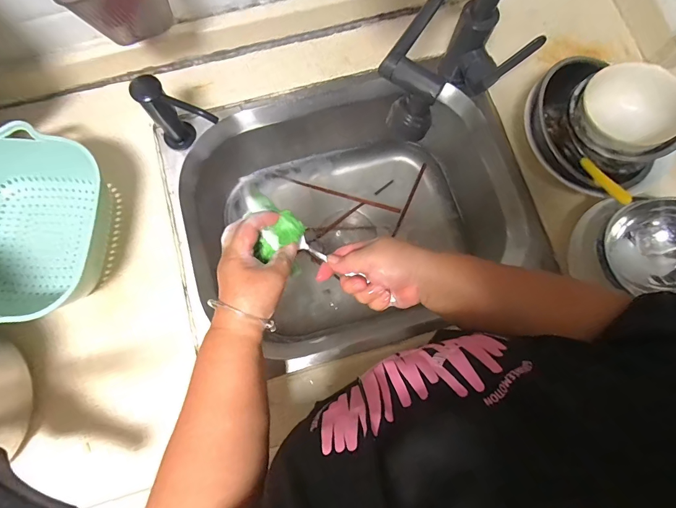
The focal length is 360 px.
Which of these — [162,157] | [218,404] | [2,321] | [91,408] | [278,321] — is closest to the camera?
[218,404]

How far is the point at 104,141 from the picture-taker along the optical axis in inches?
21.00

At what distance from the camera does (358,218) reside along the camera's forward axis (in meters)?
0.701

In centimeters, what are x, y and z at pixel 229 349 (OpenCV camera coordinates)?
(-10.0, 8.7, 33.2)

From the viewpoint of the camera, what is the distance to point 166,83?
0.549m

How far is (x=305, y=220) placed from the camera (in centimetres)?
70.4

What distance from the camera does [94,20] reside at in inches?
15.73

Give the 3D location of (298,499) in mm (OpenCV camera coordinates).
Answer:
(-23, 146, 214)

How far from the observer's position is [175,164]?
1.759ft

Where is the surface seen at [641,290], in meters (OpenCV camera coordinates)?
(0.355, 0.043, 0.423)

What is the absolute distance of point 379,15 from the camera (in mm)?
589

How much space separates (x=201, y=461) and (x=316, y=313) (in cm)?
35.7

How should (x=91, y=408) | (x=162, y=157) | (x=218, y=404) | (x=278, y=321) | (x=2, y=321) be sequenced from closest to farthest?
1. (x=218, y=404)
2. (x=2, y=321)
3. (x=91, y=408)
4. (x=162, y=157)
5. (x=278, y=321)

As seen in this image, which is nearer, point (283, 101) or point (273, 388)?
point (273, 388)

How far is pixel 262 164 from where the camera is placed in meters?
0.653

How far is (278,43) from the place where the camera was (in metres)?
0.576

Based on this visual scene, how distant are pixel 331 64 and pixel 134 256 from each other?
16.16 inches

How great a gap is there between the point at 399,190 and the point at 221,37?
0.392 metres

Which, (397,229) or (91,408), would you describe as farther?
(397,229)

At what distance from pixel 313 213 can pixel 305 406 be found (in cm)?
37.0

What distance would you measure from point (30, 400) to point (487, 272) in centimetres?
53.9

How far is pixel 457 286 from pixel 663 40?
0.564 metres

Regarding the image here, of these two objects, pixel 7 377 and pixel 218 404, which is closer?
pixel 218 404
